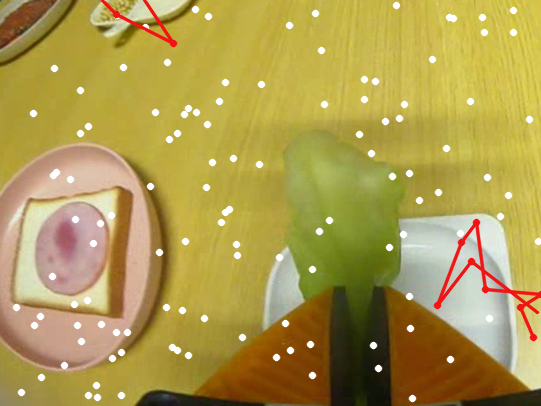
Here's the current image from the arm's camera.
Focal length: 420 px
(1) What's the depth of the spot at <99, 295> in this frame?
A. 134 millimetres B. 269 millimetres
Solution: B.
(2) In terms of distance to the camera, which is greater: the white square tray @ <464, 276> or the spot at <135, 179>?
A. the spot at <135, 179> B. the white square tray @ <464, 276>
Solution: A.
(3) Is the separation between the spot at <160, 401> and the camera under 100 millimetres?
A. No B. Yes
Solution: B.
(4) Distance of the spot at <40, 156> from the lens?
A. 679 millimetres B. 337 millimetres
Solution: B.
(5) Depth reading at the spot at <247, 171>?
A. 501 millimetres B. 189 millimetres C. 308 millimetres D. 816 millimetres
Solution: C.
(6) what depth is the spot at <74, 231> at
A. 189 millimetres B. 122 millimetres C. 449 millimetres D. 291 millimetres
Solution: D.
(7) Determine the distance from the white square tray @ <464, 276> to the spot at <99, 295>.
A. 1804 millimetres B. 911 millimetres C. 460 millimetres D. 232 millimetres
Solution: D.
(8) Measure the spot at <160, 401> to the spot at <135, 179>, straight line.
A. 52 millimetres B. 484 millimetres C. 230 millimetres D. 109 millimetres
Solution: C.
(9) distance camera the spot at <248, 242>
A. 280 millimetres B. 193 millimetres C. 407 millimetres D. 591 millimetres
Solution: A.
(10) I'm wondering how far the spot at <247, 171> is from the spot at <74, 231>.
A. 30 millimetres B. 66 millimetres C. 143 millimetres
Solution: C.
